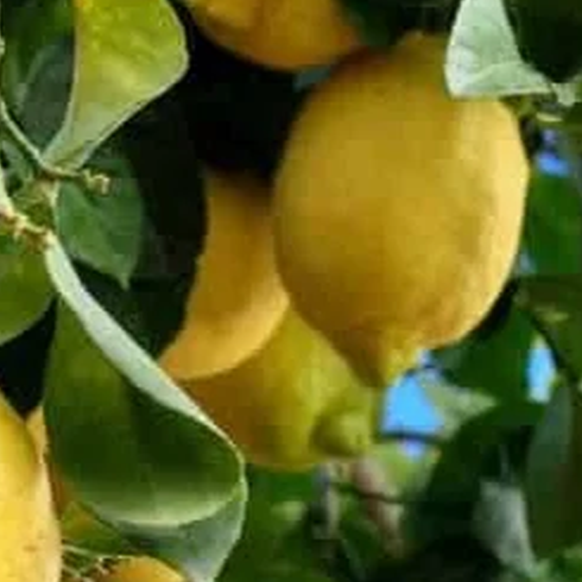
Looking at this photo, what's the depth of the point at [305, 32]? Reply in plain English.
Somewhere near 104.6 centimetres.
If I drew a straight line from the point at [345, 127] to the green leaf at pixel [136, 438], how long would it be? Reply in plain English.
The distance is about 22.1 centimetres.
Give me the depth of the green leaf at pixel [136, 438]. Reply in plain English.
I'd estimate 83.1 centimetres.
